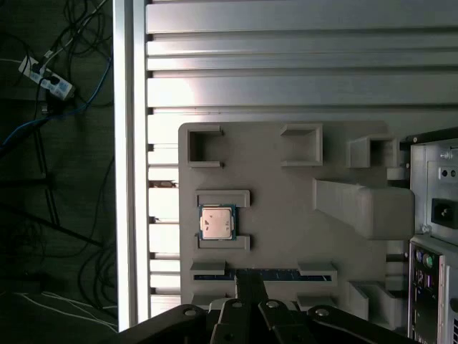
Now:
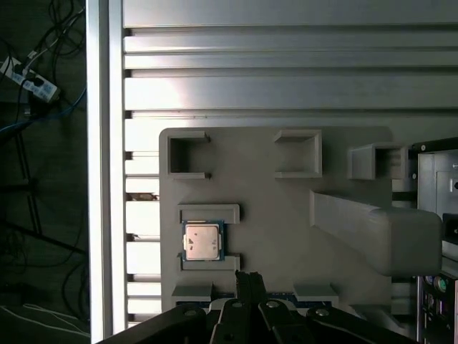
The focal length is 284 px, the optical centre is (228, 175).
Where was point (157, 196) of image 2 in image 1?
[175, 184]
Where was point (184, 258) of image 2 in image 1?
[201, 237]
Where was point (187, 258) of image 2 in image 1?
[203, 237]
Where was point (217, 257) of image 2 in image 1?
[229, 237]
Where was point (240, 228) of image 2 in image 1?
[250, 211]
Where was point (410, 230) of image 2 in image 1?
[389, 203]
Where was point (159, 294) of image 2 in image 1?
[178, 270]
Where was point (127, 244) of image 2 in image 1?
[150, 225]
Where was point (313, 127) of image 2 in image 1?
[315, 121]
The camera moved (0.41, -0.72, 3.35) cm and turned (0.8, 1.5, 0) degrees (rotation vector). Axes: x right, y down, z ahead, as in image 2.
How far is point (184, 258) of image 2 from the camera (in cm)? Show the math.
In image 1: (201, 237)
Lens distortion: small
With the camera's turn undone = (201, 237) rotated by (-0.8, -1.5, 0) degrees = (193, 241)
Shift in y = 241 - 258 = -17 px
Pixels from centre = 241 - 175 = 66 px
Depth = (focal length * move down - pixels from centre * move ahead) / shift = (284 * (-0.72) - 66 * 3.35) / (-17) = (-204.48 - 221.1) / (-17) = -425.58 / (-17) = 25.0 cm
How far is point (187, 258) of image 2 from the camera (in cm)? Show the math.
In image 1: (203, 237)
Lens distortion: small
With the camera's turn undone = (203, 237) rotated by (-0.8, -1.5, 0) degrees = (195, 241)
Shift in y = 241 - 258 = -17 px
Pixels from centre = 241 - 175 = 66 px
Depth = (focal length * move down - pixels from centre * move ahead) / shift = (284 * (-0.72) - 66 * 3.35) / (-17) = (-204.48 - 221.1) / (-17) = -425.58 / (-17) = 25.0 cm
